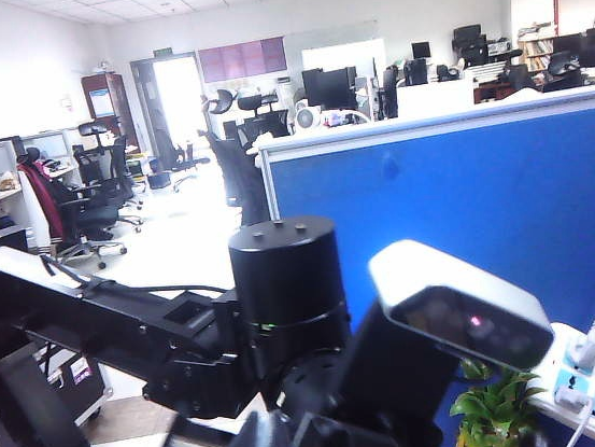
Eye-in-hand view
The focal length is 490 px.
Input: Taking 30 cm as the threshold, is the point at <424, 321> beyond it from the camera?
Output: No.
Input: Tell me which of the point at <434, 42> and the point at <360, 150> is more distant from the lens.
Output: From the camera's viewpoint, the farther of the point at <434, 42> and the point at <360, 150> is the point at <434, 42>.
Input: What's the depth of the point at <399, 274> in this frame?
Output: The camera sees the point at <399, 274> at a depth of 17.5 cm.
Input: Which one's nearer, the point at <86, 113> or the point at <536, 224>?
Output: Measured from the camera, the closer of the point at <86, 113> and the point at <536, 224> is the point at <536, 224>.
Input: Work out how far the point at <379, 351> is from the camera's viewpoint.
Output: The distance from the camera to the point at <379, 351> is 19.4 cm.
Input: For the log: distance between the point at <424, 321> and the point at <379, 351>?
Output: As the crow flies, the point at <424, 321> to the point at <379, 351> is 2.9 cm.
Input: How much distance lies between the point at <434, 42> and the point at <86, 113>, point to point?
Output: The segment joining the point at <434, 42> and the point at <86, 113> has a length of 392.2 cm.
